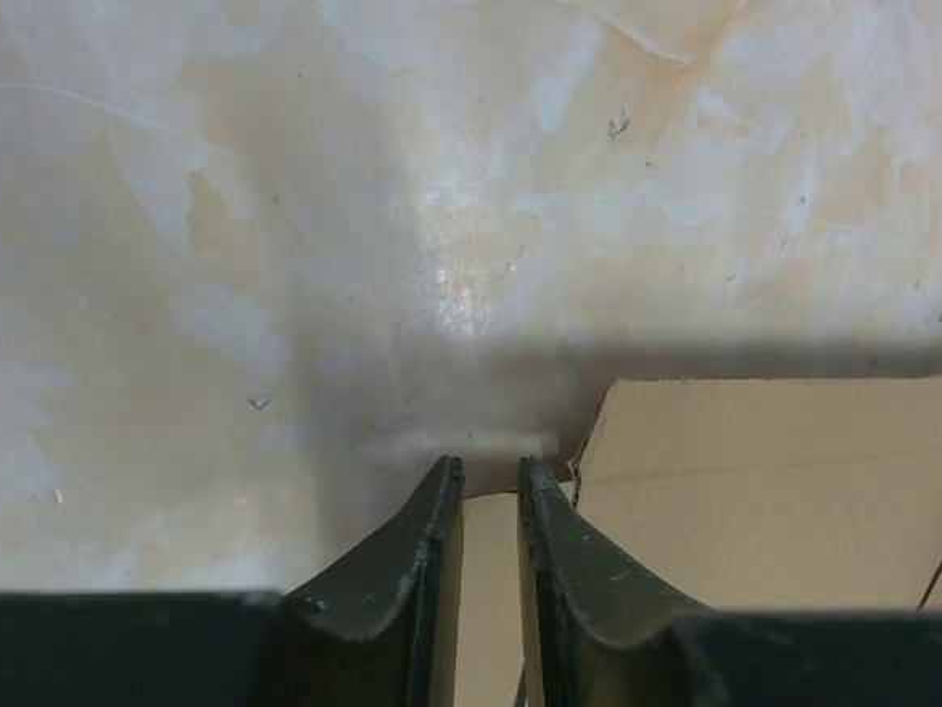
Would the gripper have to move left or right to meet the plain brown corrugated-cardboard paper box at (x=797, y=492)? right
